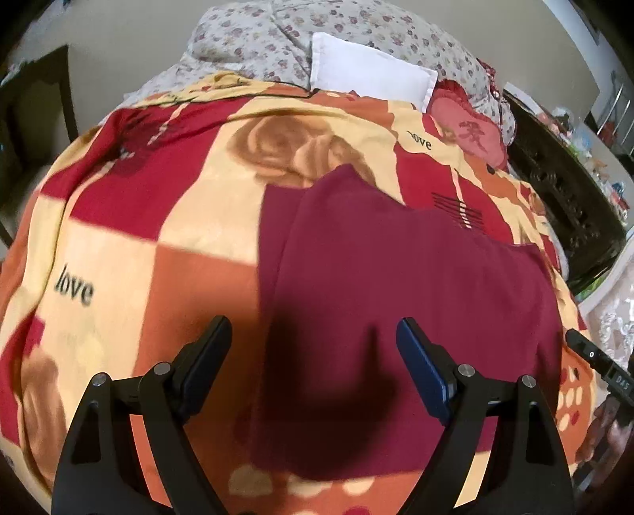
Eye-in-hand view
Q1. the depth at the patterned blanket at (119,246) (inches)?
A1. 5.9 inches

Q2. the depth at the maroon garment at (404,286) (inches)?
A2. 6.1 inches

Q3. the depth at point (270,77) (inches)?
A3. 21.9 inches

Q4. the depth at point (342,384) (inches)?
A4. 4.9 inches

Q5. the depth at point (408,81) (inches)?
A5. 21.7 inches

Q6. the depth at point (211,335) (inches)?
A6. 3.6 inches

